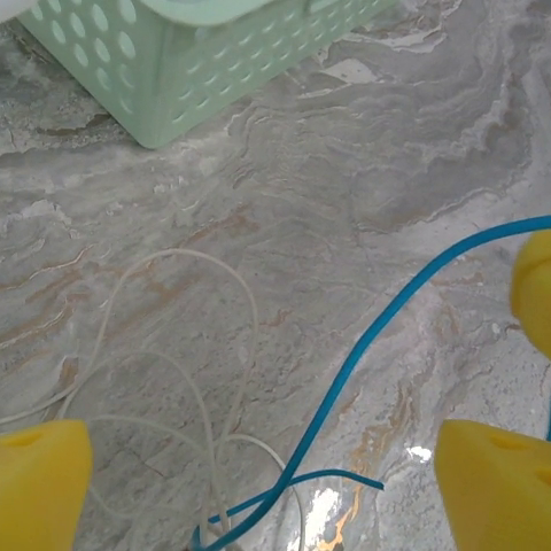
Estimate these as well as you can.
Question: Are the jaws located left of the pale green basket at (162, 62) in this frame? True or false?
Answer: false

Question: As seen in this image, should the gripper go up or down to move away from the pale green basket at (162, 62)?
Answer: down

